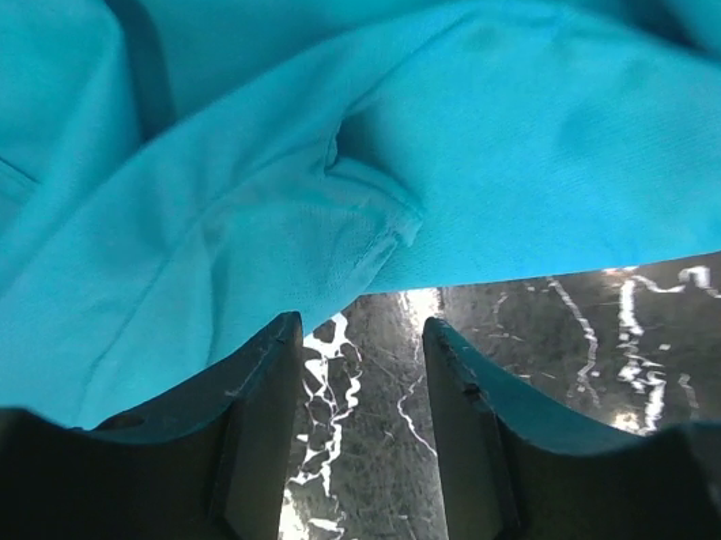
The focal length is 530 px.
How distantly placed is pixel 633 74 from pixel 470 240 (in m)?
0.075

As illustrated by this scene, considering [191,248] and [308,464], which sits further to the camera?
[308,464]

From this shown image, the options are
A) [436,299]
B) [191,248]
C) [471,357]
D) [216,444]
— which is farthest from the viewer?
[436,299]

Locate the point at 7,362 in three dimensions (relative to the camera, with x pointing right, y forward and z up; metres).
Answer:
(-0.108, 0.163, -0.028)

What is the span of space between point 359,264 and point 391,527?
13.5cm

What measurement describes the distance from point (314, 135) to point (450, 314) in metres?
0.093

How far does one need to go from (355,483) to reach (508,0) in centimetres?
19.7

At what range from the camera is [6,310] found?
0.506ft

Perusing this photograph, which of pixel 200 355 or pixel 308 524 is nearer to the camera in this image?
pixel 200 355

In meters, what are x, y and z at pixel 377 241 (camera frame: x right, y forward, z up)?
(0.006, 0.181, 0.010)

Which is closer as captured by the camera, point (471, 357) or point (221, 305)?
point (471, 357)

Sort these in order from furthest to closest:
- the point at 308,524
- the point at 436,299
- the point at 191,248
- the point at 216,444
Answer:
1. the point at 308,524
2. the point at 436,299
3. the point at 191,248
4. the point at 216,444

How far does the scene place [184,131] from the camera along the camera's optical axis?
15.2 centimetres

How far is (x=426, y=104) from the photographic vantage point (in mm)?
175

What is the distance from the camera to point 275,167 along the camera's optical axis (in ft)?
0.530

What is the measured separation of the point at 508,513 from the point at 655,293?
0.599 feet

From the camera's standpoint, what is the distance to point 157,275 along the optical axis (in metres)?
0.160

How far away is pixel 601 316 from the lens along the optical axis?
217 millimetres

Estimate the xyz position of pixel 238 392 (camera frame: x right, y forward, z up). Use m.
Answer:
(-0.021, 0.090, -0.021)

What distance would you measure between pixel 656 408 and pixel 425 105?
0.171 metres

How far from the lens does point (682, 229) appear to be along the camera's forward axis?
19.2cm

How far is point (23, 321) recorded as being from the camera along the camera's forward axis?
0.157 meters

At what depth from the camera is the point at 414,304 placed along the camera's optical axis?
0.686 feet
